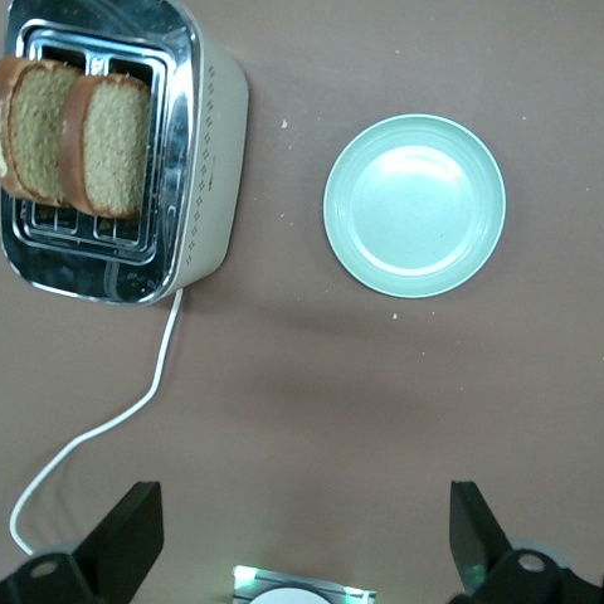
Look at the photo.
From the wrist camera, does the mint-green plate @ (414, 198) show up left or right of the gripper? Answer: The answer is right.
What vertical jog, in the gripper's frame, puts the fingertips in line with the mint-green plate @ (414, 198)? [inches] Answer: You'd move 5.9 inches up.
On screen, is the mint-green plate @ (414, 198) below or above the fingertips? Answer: The mint-green plate @ (414, 198) appears above the fingertips in the camera image.
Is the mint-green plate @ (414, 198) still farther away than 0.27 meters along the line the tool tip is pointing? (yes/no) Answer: yes
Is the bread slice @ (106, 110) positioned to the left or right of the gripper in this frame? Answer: Left, no doubt.
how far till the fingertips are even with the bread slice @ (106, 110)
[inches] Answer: 7.9 inches or so.
